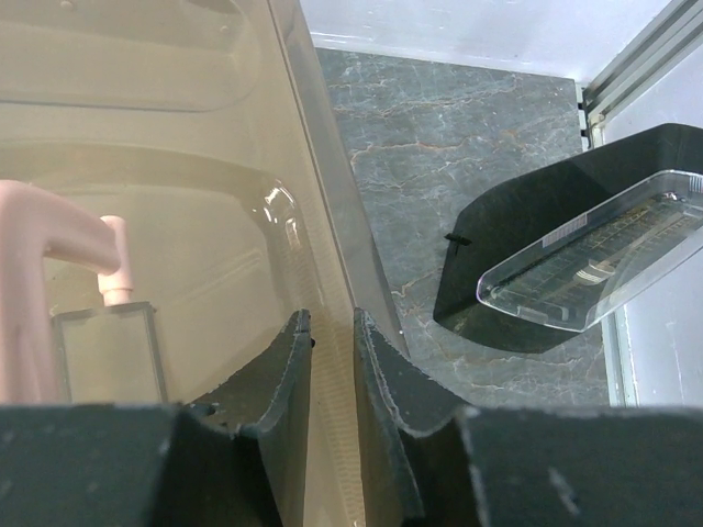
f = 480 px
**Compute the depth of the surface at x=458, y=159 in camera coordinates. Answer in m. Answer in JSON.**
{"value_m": 0.394}

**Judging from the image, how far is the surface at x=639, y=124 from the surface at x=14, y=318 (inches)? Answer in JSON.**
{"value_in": 19.1}

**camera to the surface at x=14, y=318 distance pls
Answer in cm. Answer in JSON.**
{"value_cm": 8.1}

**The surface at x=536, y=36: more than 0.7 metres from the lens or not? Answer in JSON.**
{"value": false}

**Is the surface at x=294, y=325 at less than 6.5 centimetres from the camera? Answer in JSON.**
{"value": false}

